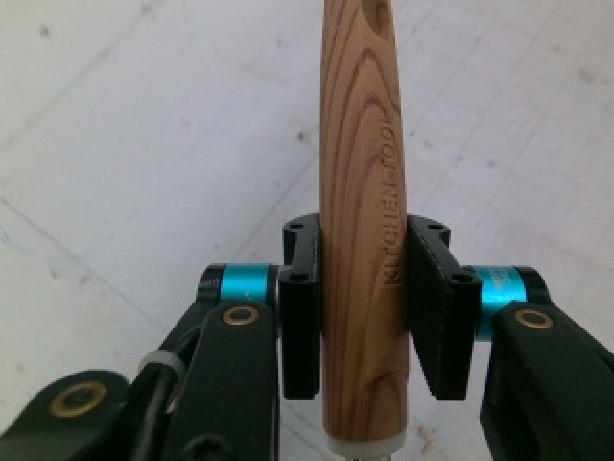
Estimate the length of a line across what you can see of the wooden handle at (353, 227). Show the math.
Actual span: about 1.9 cm
Edges: (321, 228), (405, 227)
Span in pixels = sqrt((405 - 321)^2 + (228 - 227)^2) = 84 px
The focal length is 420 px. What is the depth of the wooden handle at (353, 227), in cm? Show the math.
Distance = focal length * actual span / span in pixels = 420 * 1.9 / 84 = 9.5 cm
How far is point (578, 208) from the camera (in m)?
0.18
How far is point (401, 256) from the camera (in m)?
0.09
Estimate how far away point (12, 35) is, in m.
0.22
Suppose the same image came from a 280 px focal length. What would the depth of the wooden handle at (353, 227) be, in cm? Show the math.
Distance = focal length * actual span / span in pixels = 280 * 1.9 / 84 = 6.3 cm
